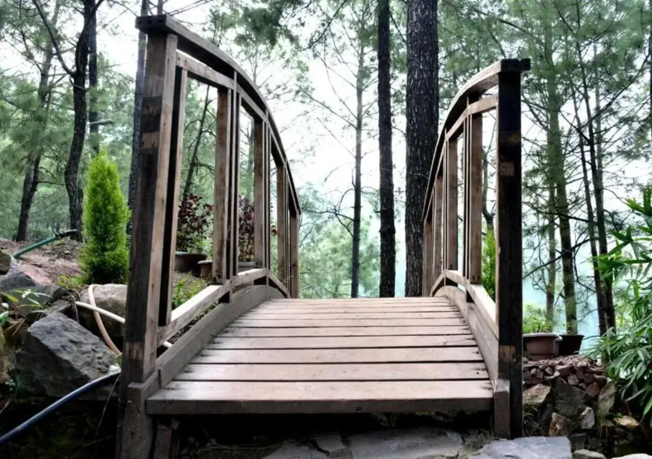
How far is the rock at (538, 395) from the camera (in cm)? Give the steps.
Opposite edges: (523, 393), (549, 393)
Physical size: about 12.9 cm
Apparent size = 549 - 523 = 26 px
Focal length: about 520 px
Distance = focal length * physical size / apparent size = 520 * 12.9 / 26 = 258.0 cm
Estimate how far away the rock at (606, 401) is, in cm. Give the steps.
Opposite edges: (610, 380), (601, 418)
Physical size: about 19.6 cm
Apparent size = sqrt((610 - 601)^2 + (418 - 380)^2) = 39 px
Distance = focal length * physical size / apparent size = 520 * 19.6 / 39 = 261.3 cm
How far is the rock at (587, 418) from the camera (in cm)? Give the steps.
Opposite edges: (586, 406), (586, 429)
Physical size: about 11.2 cm
Apparent size = 429 - 406 = 23 px
Distance = focal length * physical size / apparent size = 520 * 11.2 / 23 = 253.2 cm
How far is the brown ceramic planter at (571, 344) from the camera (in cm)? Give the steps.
Opposite edges: (557, 343), (582, 343)
Physical size: about 18.5 cm
Apparent size = 582 - 557 = 25 px
Distance = focal length * physical size / apparent size = 520 * 18.5 / 25 = 384.8 cm
